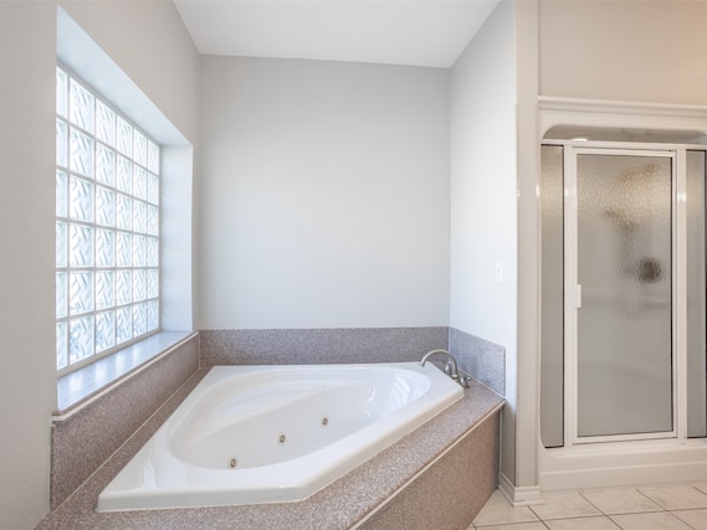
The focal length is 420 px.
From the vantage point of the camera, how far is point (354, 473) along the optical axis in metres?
1.36

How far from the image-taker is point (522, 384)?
1974 millimetres

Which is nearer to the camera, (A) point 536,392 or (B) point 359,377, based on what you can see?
(A) point 536,392

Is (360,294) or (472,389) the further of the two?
(360,294)

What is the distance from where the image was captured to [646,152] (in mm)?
2121

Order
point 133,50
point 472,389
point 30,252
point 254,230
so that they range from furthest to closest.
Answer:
point 254,230
point 472,389
point 133,50
point 30,252

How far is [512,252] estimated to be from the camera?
199 cm

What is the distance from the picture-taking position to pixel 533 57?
1960 mm

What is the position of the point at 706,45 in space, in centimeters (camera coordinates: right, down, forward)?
(181, -113, 208)

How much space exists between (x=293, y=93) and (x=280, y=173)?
0.52 metres

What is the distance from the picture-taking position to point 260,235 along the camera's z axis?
2.72 metres

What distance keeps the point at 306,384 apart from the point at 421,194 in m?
1.42

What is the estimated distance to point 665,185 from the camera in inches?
84.2

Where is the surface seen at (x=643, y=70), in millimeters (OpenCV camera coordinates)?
(1453, -978, 2052)

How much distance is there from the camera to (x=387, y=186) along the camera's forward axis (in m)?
2.78

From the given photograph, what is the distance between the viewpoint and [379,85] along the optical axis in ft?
9.08

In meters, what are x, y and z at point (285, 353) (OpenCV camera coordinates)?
(-0.43, 0.57, 2.72)

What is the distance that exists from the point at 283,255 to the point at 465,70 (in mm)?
1611

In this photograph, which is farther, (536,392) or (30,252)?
(536,392)

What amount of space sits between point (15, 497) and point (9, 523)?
0.18 feet

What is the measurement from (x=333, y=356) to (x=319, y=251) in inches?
27.3

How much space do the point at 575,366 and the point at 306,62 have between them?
94.7 inches

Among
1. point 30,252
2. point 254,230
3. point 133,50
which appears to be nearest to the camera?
point 30,252
